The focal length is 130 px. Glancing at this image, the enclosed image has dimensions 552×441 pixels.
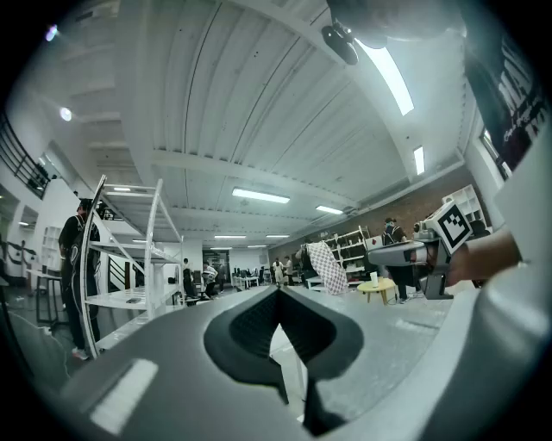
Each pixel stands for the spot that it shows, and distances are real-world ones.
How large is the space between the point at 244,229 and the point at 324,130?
4.727 metres

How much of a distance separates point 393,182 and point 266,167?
151.69 inches

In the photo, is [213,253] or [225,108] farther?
[213,253]

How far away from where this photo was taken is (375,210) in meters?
3.902

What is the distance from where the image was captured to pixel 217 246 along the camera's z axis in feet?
17.925

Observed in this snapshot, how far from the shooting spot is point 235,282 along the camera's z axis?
5.353 meters

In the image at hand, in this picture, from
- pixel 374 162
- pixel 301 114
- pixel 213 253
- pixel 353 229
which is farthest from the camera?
pixel 213 253

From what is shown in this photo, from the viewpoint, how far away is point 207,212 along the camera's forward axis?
346.9cm

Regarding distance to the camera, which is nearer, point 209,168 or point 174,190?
point 209,168

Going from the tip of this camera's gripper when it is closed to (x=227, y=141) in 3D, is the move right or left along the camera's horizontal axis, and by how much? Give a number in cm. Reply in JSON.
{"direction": "left", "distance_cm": 70.8}

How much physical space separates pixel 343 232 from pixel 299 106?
4.598m

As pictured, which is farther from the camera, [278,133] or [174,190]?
[174,190]

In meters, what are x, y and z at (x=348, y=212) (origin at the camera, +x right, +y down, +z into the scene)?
(2.557, -0.346, 4.309)

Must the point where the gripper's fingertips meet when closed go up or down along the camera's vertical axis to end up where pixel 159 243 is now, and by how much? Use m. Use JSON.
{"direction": "down", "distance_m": 0.387}

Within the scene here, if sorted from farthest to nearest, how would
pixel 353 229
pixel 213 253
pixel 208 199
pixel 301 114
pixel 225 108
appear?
pixel 213 253, pixel 353 229, pixel 208 199, pixel 301 114, pixel 225 108

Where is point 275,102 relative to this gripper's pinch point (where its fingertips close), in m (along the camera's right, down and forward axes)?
(-0.020, -1.432, 1.065)

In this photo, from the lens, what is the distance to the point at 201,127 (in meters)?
1.315

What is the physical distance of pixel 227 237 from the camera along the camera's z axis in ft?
15.509

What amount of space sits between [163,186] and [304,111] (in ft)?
9.494

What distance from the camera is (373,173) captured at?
2663 millimetres

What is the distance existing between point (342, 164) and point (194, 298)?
13.798 ft

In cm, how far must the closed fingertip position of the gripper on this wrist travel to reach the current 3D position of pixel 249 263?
597.4

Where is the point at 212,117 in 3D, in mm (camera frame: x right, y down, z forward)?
(-774, -1267, 1225)

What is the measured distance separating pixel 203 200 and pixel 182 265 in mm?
1614

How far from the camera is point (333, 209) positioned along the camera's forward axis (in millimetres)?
3606

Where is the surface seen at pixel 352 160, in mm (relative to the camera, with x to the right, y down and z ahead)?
(1505, -1224, 2232)

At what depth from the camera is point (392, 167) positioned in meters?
2.406
